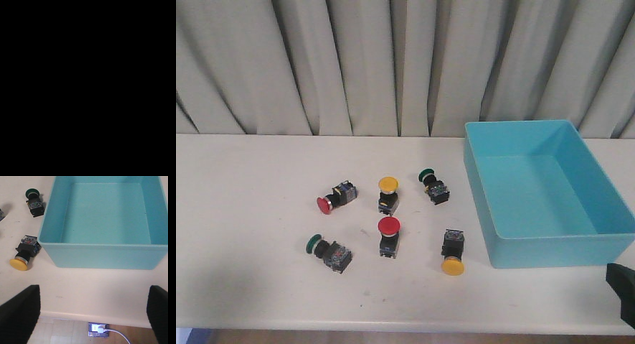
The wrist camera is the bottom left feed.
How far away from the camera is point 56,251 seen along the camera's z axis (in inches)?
12.61

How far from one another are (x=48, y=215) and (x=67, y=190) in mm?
177

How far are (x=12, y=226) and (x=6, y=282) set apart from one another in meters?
0.160

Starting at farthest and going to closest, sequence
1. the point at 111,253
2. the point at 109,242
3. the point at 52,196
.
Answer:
1. the point at 109,242
2. the point at 52,196
3. the point at 111,253

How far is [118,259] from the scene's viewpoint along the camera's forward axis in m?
0.332

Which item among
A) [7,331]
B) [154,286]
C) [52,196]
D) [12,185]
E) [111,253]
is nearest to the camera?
[7,331]

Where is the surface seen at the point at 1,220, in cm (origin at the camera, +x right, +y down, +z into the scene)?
(-22.0, -10.6, 47.6)

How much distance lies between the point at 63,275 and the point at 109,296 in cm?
10.9

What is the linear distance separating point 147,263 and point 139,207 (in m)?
0.191

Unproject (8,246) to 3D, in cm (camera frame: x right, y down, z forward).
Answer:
(-18.2, -3.2, 43.2)

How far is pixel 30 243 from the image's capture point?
1.301 ft

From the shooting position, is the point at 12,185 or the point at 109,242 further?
the point at 12,185

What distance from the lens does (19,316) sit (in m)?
0.090

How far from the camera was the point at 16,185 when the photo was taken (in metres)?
0.553

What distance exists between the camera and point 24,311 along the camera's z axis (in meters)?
0.095

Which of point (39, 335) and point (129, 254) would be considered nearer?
point (129, 254)

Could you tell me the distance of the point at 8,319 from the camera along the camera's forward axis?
0.257 feet

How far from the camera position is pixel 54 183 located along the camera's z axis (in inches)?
14.91

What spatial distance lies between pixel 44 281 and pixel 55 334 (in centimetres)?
74.5

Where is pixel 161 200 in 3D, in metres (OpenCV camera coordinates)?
(0.158, -0.120, 0.341)

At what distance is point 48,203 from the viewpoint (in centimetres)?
34.8

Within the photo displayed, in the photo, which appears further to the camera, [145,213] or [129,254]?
[145,213]

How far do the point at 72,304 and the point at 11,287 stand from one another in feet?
0.452
